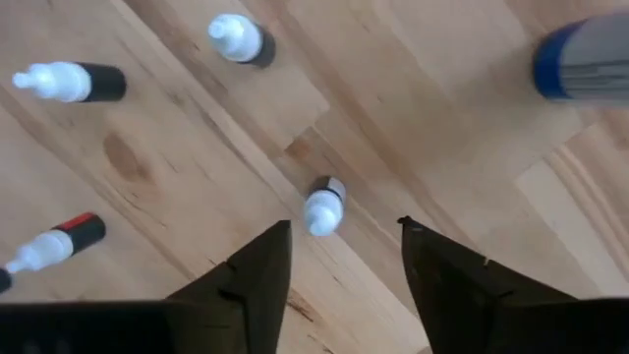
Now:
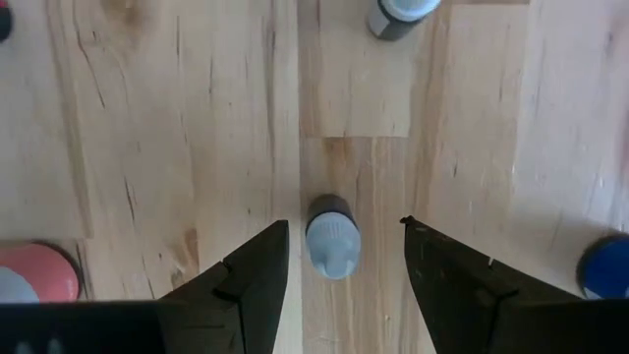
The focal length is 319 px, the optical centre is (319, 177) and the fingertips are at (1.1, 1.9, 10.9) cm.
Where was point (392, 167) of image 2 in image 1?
[337, 131]
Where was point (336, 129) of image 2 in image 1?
[286, 139]
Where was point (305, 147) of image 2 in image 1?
[279, 164]
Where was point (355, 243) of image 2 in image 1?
[333, 202]
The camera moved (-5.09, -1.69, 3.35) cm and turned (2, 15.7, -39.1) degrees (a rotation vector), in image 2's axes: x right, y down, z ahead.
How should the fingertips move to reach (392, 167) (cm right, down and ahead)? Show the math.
Match in image 1: (337, 131)
Lens distortion: small
Without the rotation = (337, 131) rotated by (-2, -15.7, 39.1) degrees = (277, 134)
Disparity in x = 277 - 392 = -115 px
Pixels from centre = 277 - 319 = -42 px
Depth = (focal length * move right - pixels from centre * move ahead) / disparity = (319 * (-5.09) - (-42) * 3.35) / (-115) = (-1623.71 - (-140.7)) / (-115) = -1483.01 / (-115) = 12.9 cm
Right of the camera = (x - centre x) * depth / focal length = (392 - 319) * 12.9 / 319 = 3.0 cm
Down from the camera = (y - centre y) * depth / focal length = (167 - 177) * 12.9 / 319 = -0.4 cm
From the fingertips = (right, down, depth) - fingertips = (3.0, -0.4, 12.9) - (1.1, 1.9, 10.9) = (1.9, -2.3, 2.0) cm
Between the fingers? no
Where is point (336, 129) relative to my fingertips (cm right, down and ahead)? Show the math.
Match in image 1: (286, 139)
Lens distortion: small
Without the rotation = (286, 139) rotated by (-2, -15.7, 39.1) degrees = (231, 105)
Disparity in x = 231 - 336 = -105 px
Pixels from centre = 231 - 319 = -88 px
Depth = (focal length * move right - pixels from centre * move ahead) / disparity = (319 * (-5.09) - (-88) * 3.35) / (-105) = (-1623.71 - (-294.8)) / (-105) = -1328.91 / (-105) = 12.7 cm
Right of the camera = (x - centre x) * depth / focal length = (336 - 319) * 12.7 / 319 = 0.7 cm
Down from the camera = (y - centre y) * depth / focal length = (129 - 177) * 12.7 / 319 = -1.9 cm
From the fingertips = (right, down, depth) - fingertips = (0.7, -1.9, 12.7) - (1.1, 1.9, 10.9) = (-0.4, -3.8, 1.8) cm
Between the fingers? no
